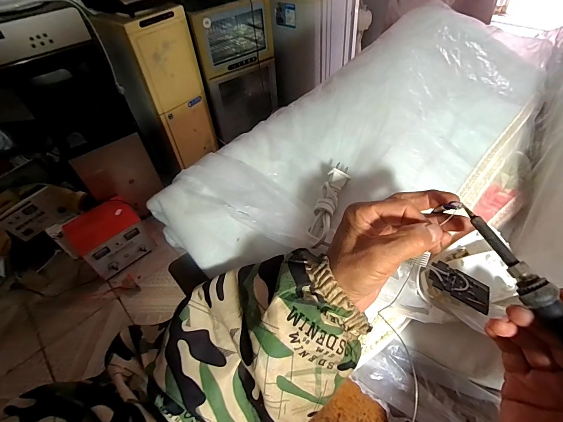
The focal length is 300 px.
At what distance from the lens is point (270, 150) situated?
1.384 ft

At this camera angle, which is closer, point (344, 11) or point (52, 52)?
point (52, 52)

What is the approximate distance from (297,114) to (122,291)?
1245 mm

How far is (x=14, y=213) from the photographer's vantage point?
44.10 inches

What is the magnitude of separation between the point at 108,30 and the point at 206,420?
1.198 m

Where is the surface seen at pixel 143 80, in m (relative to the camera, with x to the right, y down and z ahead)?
(-0.544, -0.513, 1.201)

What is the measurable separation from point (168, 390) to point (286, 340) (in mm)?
128

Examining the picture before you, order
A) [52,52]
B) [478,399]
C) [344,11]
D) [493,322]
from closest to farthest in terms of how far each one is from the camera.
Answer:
[493,322] → [478,399] → [52,52] → [344,11]

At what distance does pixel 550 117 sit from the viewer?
42.2 cm

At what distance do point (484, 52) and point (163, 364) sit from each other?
613mm

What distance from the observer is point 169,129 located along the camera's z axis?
140.1cm

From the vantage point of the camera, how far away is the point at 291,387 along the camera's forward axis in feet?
0.839

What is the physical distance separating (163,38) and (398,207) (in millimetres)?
1271

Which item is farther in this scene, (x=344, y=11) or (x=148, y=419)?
(x=344, y=11)

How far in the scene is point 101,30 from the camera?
0.998 meters

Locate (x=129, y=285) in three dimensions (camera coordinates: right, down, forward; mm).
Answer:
(-666, 324, 1331)

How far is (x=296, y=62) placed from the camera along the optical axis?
1.608 metres

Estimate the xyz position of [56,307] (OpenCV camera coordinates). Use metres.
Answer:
(-0.907, 0.387, 1.225)

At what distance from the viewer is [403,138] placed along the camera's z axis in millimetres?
397

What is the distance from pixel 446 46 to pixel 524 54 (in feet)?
0.415

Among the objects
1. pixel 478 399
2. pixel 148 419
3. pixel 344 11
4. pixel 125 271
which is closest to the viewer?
pixel 148 419

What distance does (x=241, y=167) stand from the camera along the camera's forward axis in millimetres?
402

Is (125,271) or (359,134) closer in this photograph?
(359,134)
